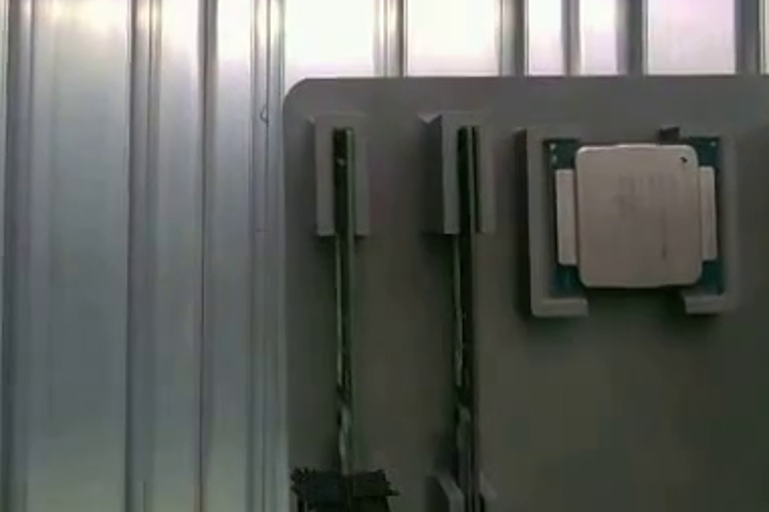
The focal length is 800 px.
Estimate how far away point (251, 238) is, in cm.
25.8
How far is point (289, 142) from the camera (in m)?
0.250
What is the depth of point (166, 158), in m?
0.259
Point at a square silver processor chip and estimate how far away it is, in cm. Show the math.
Location: (642, 230)
Edges: (635, 146), (635, 287)
Span in the image = 287 − 146 = 141 px
True span ≈ 4.2 cm
Distance from the camera = focal length × true span ÷ span in the image = 800 × 4.2 ÷ 141 = 23.8 cm
